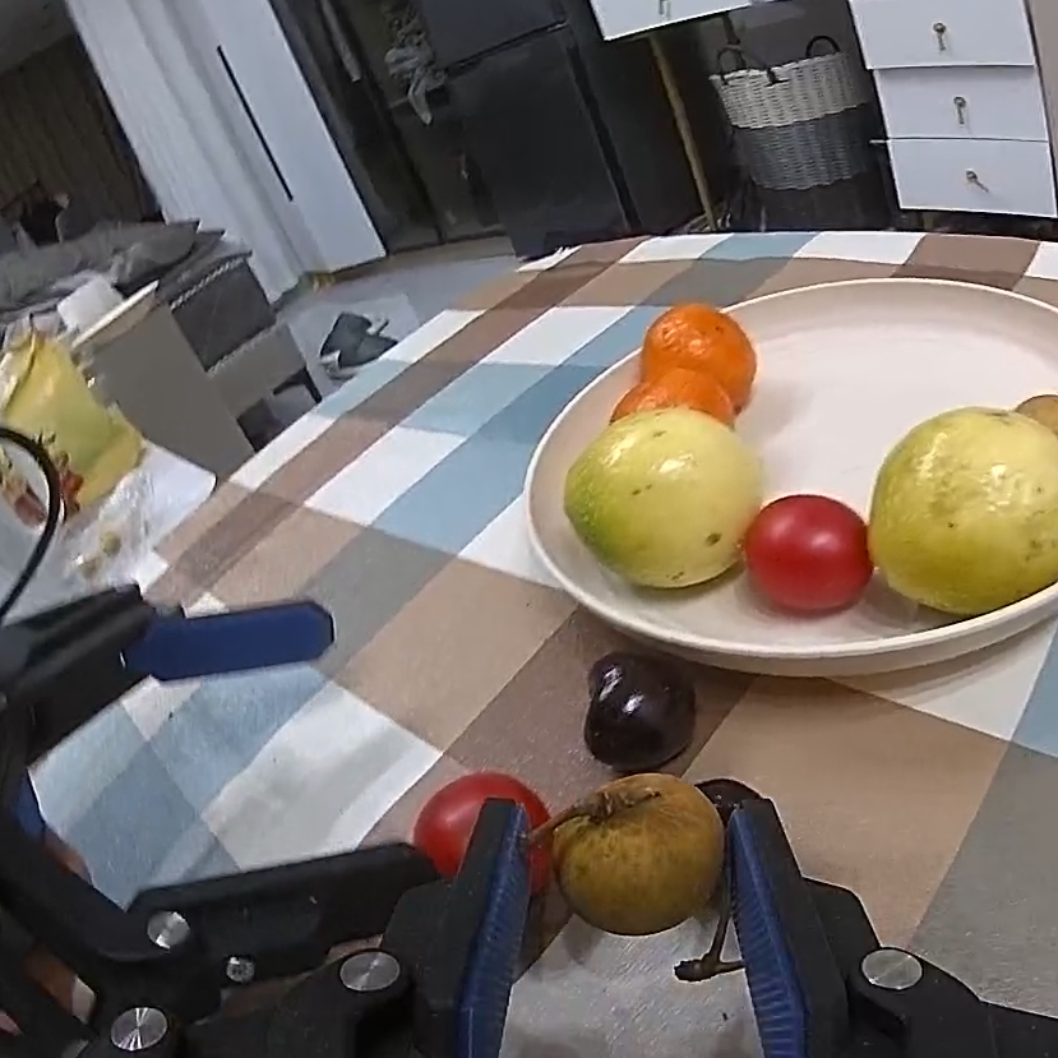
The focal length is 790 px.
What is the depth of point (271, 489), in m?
0.41
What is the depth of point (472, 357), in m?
0.45
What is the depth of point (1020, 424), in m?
0.17
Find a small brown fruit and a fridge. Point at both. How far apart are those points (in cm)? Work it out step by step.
Small brown fruit: at (637, 855), depth ≈ 11.0 cm
Fridge: at (488, 32), depth ≈ 174.1 cm
Difference in the image plane ≈ 180.2 cm
Depth difference = 174.1 − 11.0 = 163.1 cm
Total distance = √(difference in the image plane² + depth difference²) = √(180.2² + 163.1²) = 243.1 cm
